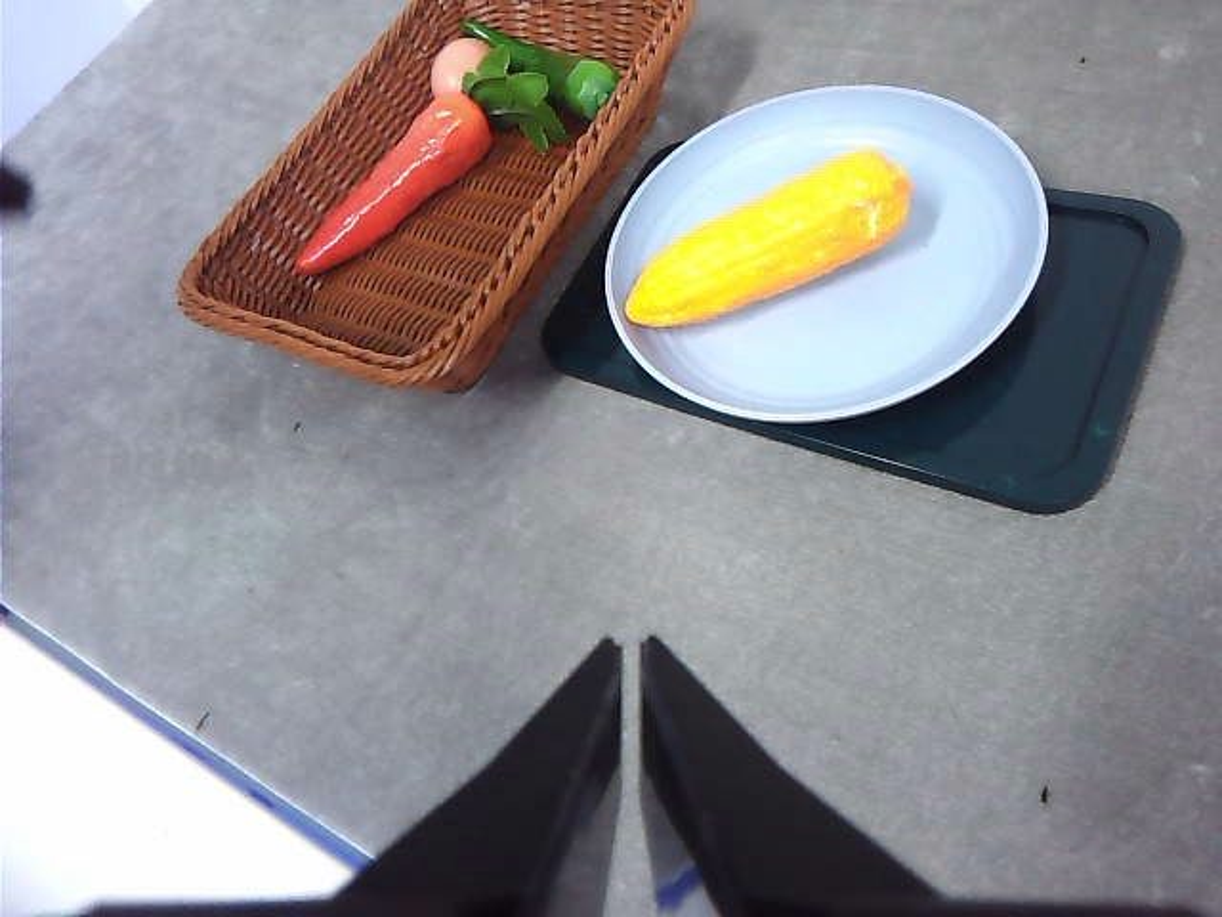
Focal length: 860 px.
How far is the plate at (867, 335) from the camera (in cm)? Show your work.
Physical size: about 19.6 cm
Edges: (615, 328), (1038, 178)
Apparent size = sqrt((1038 - 615)^2 + (328 - 178)^2) = 449 px
Depth = focal length * physical size / apparent size = 860 * 19.6 / 449 = 37.5 cm
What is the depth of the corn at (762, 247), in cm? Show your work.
Physical size: about 13.7 cm
Edges: (627, 314), (907, 178)
Apparent size = sqrt((907 - 627)^2 + (314 - 178)^2) = 311 px
Depth = focal length * physical size / apparent size = 860 * 13.7 / 311 = 37.9 cm
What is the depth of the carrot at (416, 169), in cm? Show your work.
Physical size: about 13.2 cm
Edges: (314, 272), (479, 107)
Apparent size = sqrt((479 - 314)^2 + (272 - 107)^2) = 233 px
Depth = focal length * physical size / apparent size = 860 * 13.2 / 233 = 48.7 cm
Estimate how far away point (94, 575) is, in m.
0.45
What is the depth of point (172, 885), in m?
0.35
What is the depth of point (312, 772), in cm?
36.0
